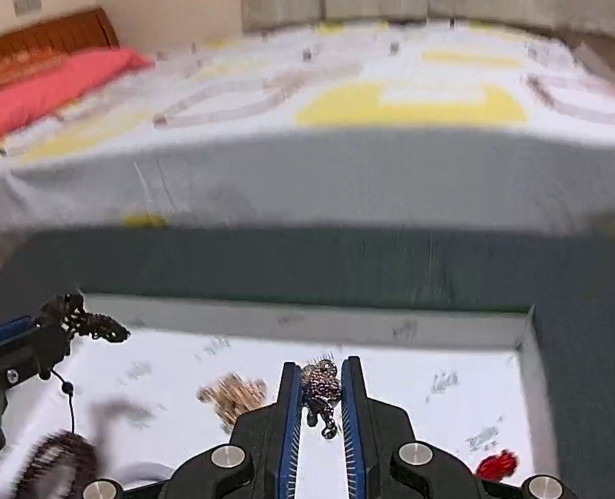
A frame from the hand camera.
What depth does the camera see the surface at (x=224, y=404) at? A rough figure will do.

approximately 23cm

i need the depth for the surface at (x=97, y=460)
A rough figure will do.

approximately 20cm

Find the depth of the surface at (x=492, y=123). A rough figure will do.

approximately 37cm

Camera distance of the surface at (x=437, y=248)? A rough figure will do.

approximately 36cm

